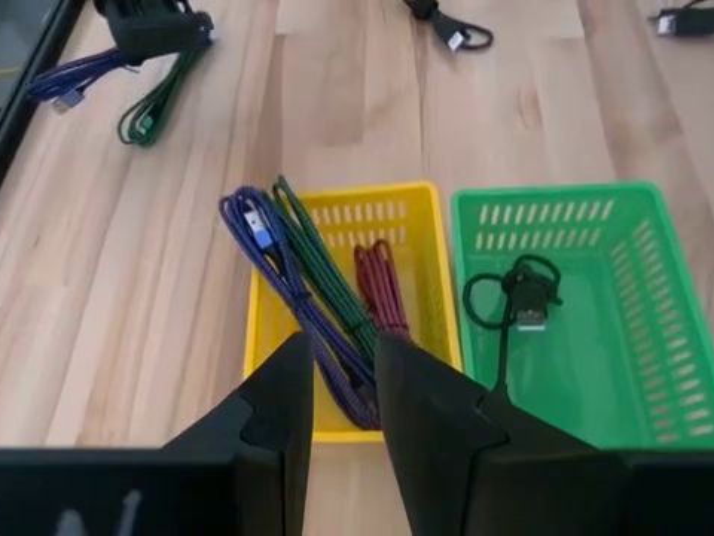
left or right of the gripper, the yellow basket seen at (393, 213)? right
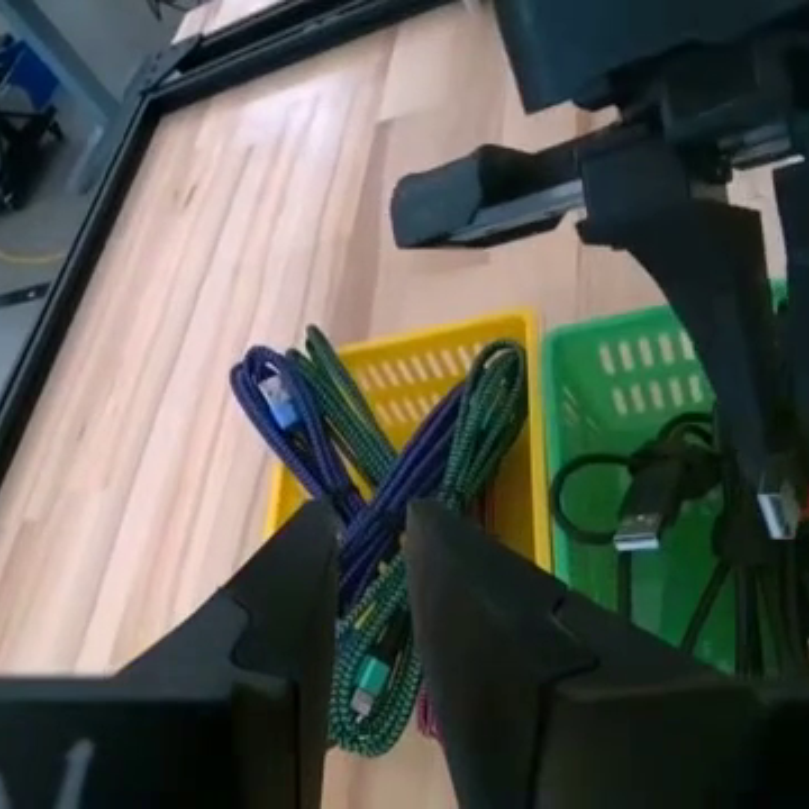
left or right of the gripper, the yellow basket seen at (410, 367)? right
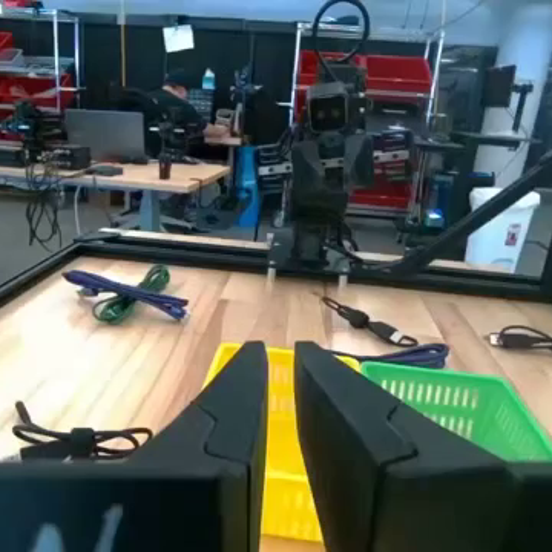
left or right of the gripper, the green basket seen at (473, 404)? right
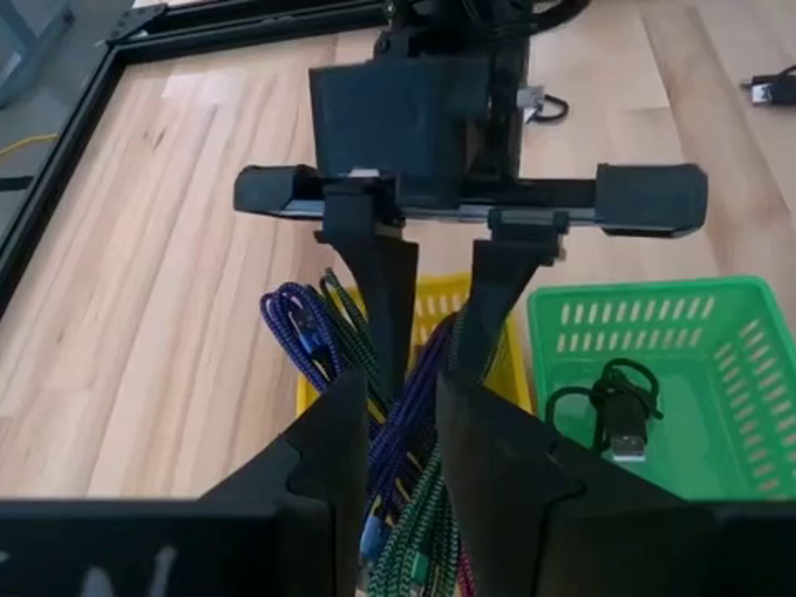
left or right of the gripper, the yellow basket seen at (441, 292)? right
